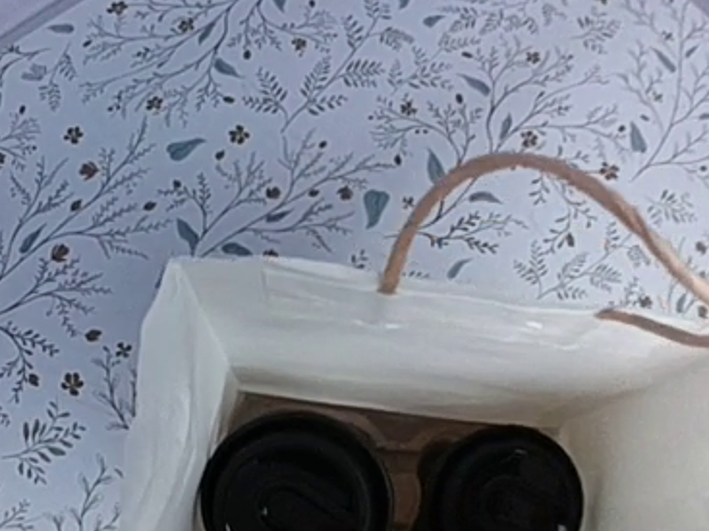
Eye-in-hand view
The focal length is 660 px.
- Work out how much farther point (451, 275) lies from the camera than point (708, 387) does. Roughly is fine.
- By about 26 cm.
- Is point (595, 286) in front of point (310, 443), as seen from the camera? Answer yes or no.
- No.
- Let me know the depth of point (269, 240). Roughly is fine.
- It's roughly 49 cm from the lens.
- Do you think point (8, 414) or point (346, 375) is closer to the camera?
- I'd say point (346, 375).
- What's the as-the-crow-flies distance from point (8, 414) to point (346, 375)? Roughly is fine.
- They're about 27 cm apart.
